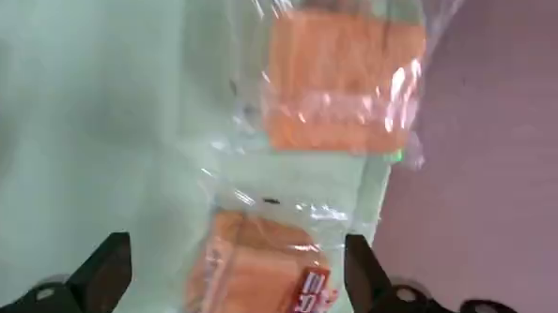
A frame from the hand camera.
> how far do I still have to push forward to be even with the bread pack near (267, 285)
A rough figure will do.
7 centimetres.
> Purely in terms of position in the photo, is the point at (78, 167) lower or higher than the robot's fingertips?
Higher.
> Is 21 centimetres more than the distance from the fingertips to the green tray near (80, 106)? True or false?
True.
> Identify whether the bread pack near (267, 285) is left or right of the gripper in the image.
Right.
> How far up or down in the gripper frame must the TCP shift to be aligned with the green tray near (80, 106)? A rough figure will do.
5 centimetres up.
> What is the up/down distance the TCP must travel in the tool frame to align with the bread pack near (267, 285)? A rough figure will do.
6 centimetres down.
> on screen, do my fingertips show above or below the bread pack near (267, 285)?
Above.
